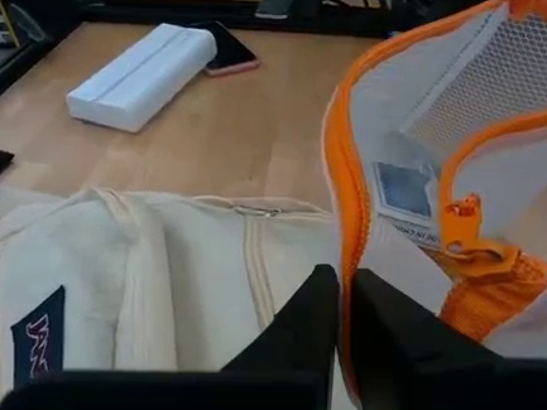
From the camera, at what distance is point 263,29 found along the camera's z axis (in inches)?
26.11

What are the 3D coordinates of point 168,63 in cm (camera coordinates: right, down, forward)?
(-12.6, -17.0, 50.1)

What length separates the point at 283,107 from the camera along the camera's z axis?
49.7 centimetres

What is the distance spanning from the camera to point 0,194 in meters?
0.312

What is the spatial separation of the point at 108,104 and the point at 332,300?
0.433m

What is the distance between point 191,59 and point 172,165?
17.6cm

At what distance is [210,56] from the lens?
1.822 ft

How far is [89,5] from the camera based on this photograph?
2.326 ft

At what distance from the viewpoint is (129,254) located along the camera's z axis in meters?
0.211

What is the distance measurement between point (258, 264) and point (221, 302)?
0.085 ft

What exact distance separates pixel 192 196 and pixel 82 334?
201 millimetres

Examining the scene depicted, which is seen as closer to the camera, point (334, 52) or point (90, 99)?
point (90, 99)

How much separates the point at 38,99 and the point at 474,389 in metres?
0.591

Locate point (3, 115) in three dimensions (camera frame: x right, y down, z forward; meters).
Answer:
(-0.317, -0.105, 0.496)

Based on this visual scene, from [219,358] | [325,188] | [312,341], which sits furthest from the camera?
[325,188]

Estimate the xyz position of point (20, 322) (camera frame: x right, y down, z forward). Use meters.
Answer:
(-0.124, 0.058, 0.205)

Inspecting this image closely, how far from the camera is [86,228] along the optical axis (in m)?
0.218

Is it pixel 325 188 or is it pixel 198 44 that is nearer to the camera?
pixel 325 188

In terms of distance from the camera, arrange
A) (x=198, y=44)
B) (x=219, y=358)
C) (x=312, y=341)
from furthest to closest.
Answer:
(x=198, y=44)
(x=219, y=358)
(x=312, y=341)

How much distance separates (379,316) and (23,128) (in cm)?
51.5

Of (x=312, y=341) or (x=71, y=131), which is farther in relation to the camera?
(x=71, y=131)

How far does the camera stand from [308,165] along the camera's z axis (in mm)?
419

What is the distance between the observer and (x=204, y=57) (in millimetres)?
546
